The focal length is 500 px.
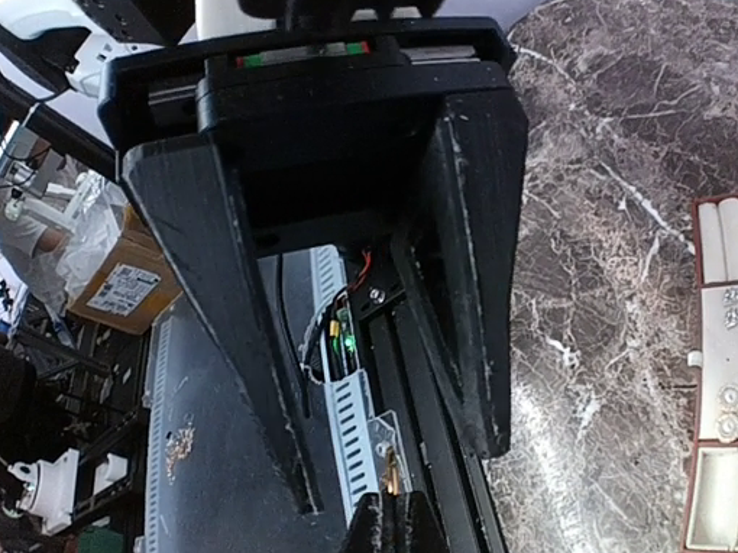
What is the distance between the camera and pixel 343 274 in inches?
20.20

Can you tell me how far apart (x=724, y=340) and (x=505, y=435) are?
0.662ft

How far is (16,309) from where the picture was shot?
267.9cm

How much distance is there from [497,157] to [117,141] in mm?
86

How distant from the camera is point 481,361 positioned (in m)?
0.101

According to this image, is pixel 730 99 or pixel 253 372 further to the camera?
pixel 730 99

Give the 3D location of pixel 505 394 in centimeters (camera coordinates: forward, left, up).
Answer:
(10.1, -2.9, -2.5)

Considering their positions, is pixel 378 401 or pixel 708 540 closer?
pixel 708 540

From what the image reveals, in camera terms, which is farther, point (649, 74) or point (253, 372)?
point (649, 74)

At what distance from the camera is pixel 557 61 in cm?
43.9

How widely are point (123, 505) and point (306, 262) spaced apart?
47.5 centimetres

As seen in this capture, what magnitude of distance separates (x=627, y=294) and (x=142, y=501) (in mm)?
659

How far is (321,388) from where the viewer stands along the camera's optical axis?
455mm

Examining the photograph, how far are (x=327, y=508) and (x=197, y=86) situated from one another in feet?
1.217

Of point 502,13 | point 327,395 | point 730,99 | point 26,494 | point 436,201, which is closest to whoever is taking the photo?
point 436,201

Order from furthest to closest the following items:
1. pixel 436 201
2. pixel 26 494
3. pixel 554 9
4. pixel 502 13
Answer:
pixel 26 494, pixel 502 13, pixel 554 9, pixel 436 201

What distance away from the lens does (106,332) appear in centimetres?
333.6

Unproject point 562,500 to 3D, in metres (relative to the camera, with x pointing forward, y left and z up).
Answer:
(0.268, -0.117, -0.138)

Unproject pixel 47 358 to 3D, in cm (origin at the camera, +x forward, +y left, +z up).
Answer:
(273.1, 208.6, -54.0)

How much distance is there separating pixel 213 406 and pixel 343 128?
537 millimetres

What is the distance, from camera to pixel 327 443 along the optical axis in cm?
41.9

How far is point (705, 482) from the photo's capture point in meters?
0.199

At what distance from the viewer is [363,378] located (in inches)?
16.81
